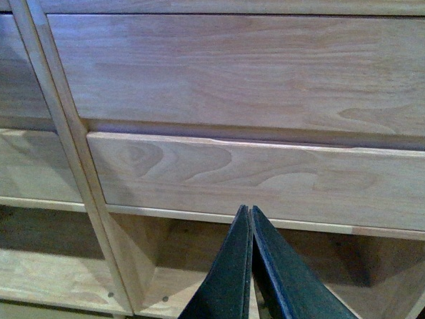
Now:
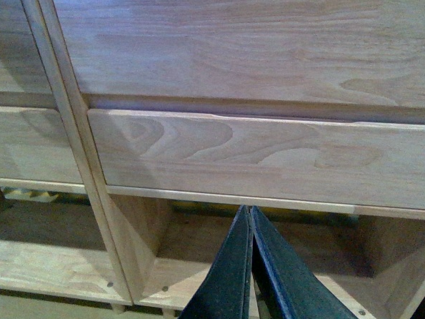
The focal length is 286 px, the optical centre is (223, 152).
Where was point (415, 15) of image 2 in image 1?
[413, 49]
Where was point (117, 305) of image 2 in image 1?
[118, 315]
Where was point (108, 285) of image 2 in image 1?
[109, 295]
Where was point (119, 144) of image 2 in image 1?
[118, 166]
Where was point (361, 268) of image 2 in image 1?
[359, 277]
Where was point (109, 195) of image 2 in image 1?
[109, 213]
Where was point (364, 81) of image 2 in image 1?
[363, 110]
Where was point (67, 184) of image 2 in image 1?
[67, 202]
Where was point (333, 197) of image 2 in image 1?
[331, 218]
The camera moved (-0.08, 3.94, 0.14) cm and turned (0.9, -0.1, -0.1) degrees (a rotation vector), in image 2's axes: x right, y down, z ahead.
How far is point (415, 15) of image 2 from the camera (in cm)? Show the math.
In image 1: (413, 49)
Lens distortion: small
Corrected for the turn = (413, 49) rotated by (-0.9, 0.1, 0.1) degrees = (413, 54)
Parallax in y = 54 - 15 = 39 px
Pixels from centre = 54 - 152 = -98 px
Depth = (focal length * move down - pixels from centre * move ahead) / parallax = (286 * 3.94 - (-98) * 0.14) / 39 = (1126.84 - (-13.72)) / 39 = 1140.56 / 39 = 29.2 cm
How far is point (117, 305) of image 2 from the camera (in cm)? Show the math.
In image 1: (118, 315)
Lens distortion: small
Corrected for the turn = (118, 315) rotated by (-0.9, 0.1, 0.1) degrees = (117, 321)
Parallax in y = 321 - 305 = 16 px
Pixels from centre = 321 - 152 = 169 px
Depth = (focal length * move down - pixels from centre * move ahead) / parallax = (286 * 3.94 - 169 * 0.14) / 16 = (1126.84 - 23.66) / 16 = 1103.18 / 16 = 68.9 cm
